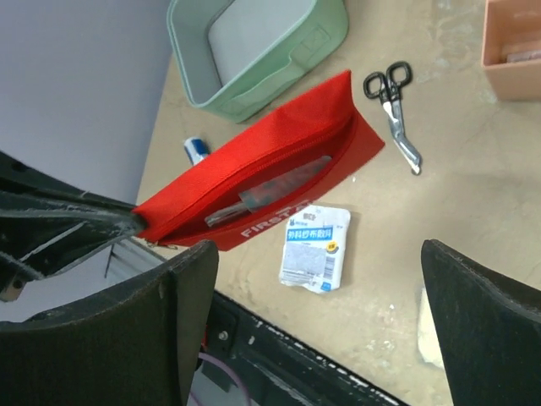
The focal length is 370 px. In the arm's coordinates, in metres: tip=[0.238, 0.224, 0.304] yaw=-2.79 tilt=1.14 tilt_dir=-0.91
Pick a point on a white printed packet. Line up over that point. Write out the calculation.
White printed packet: pixel (317, 227)
Going straight down, the gripper lands at: (474, 256)
Error right in the image ≈ -0.190 m
Error up in the image ≈ 0.040 m
Image right, in the arm's axes = (cos(yaw), sin(yaw)) = (cos(-2.79), sin(-2.79)) = (-0.939, -0.344)
Image up, in the arm's axes = (-sin(yaw), cos(yaw)) = (0.344, -0.939)
Move = error right * image right + error up * image up = -0.190 * (-0.939, -0.344) + 0.040 * (0.344, -0.939) = (0.192, 0.028) m
Goal = tip + move = (0.238, 0.224) + (0.192, 0.028) = (0.430, 0.252) m
Length of the move = sqrt(0.192^2 + 0.028^2) = 0.194 m
Lined up before the move (within 0.02 m)? 0.194 >= 0.02, so no
